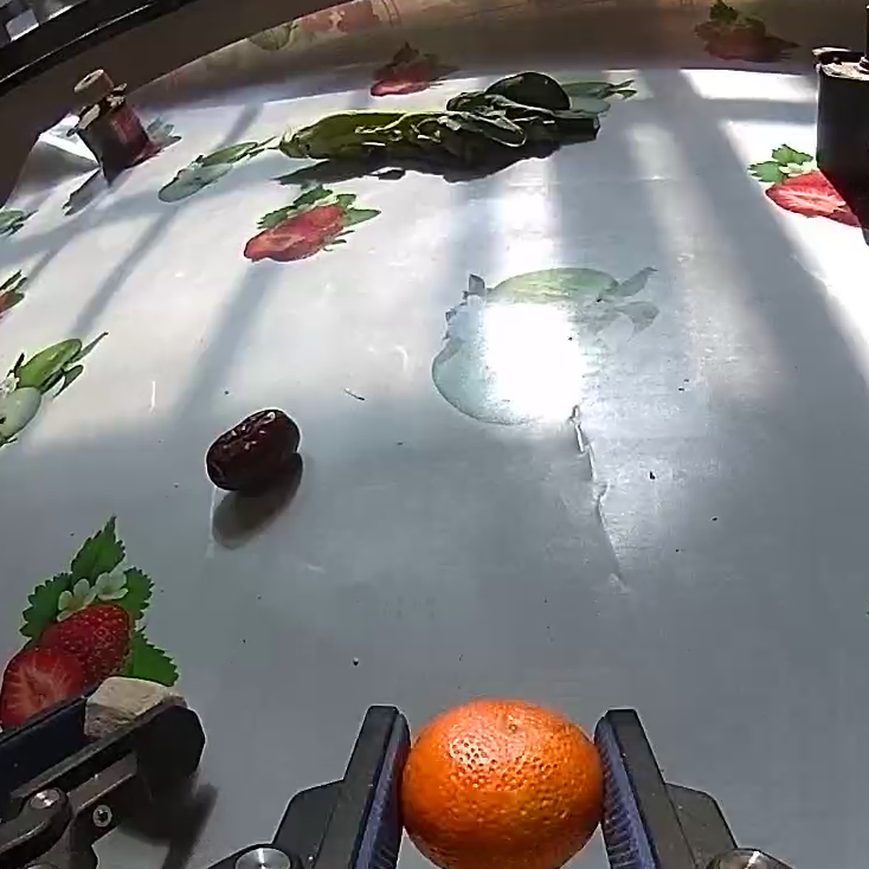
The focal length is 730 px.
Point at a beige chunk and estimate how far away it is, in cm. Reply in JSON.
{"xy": [114, 701], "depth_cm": 15.9}
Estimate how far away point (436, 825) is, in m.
0.10
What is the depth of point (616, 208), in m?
0.30
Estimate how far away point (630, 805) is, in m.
0.09
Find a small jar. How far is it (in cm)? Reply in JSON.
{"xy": [114, 134], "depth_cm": 52.7}
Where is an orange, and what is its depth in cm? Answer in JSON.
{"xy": [502, 786], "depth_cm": 10.1}
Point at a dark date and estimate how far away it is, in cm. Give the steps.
Location: (252, 455)
Edge pixels: (213, 481), (295, 426)
Span in the image = √((295 − 213)² + (481 − 426)²) = 99 px
Physical span ≈ 3.1 cm
Distance = focal length × physical span ÷ span in the image = 730 × 3.1 ÷ 99 = 22.9 cm
